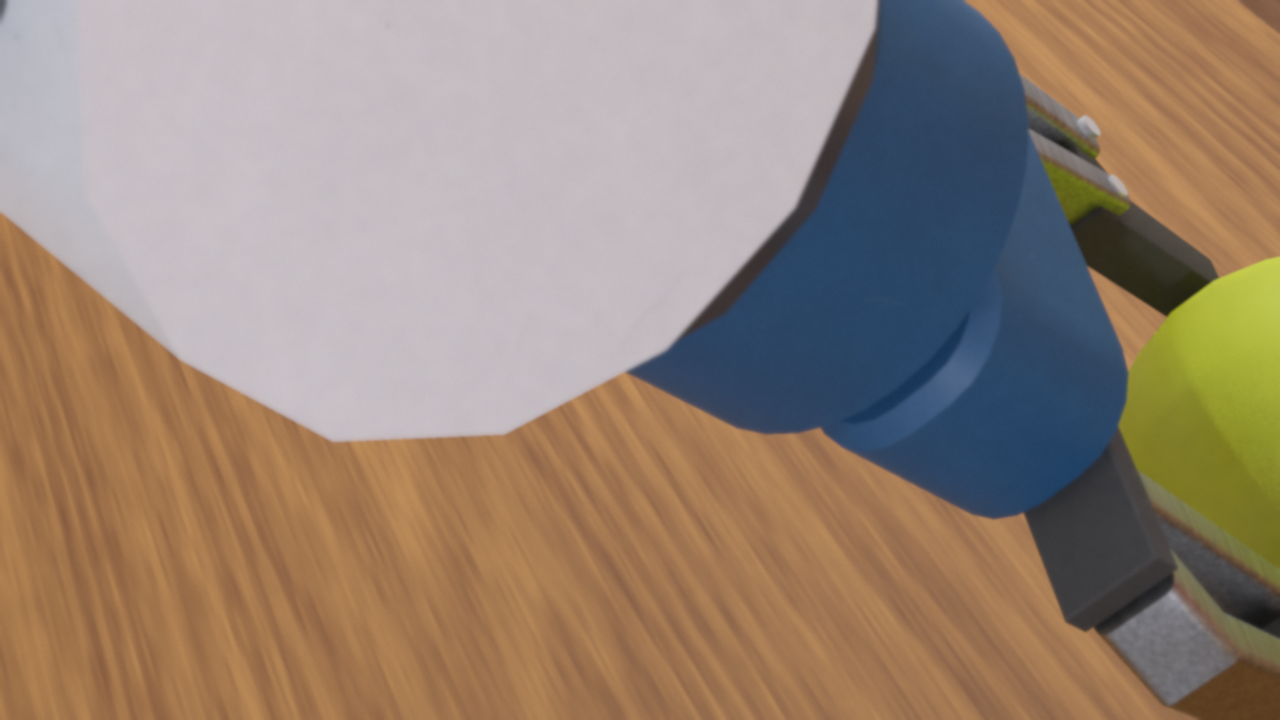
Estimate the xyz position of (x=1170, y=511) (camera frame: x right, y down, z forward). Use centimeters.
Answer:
(7.7, 2.2, 41.0)

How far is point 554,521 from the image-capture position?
0.666m

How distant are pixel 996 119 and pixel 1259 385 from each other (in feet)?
0.331

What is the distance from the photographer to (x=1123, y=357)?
0.408 m

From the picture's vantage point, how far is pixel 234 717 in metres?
0.620

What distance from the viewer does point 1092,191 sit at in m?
0.480

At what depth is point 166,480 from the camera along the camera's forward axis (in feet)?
2.299

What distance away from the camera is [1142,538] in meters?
0.398

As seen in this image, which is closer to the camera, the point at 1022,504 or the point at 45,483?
the point at 1022,504

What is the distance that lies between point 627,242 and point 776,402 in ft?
0.231

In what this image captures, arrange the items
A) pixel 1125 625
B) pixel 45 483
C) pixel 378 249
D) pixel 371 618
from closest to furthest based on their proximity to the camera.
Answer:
pixel 378 249 → pixel 1125 625 → pixel 371 618 → pixel 45 483

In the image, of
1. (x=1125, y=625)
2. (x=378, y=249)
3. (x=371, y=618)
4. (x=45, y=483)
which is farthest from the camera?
(x=45, y=483)

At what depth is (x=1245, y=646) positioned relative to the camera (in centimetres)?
40.3

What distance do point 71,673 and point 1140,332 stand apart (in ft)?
0.897

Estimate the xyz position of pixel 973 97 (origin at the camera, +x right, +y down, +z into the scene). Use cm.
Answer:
(4.5, -3.5, 37.8)

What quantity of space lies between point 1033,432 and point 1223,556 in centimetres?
4.2

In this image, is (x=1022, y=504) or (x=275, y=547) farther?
(x=275, y=547)

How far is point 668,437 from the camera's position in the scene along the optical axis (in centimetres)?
68.9

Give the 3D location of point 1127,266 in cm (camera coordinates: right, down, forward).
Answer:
(8.6, -1.7, 49.6)

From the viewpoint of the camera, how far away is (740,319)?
0.369 metres

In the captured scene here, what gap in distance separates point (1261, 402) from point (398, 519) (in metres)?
0.271

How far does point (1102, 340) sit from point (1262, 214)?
0.351 meters

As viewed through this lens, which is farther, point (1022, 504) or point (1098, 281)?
point (1098, 281)
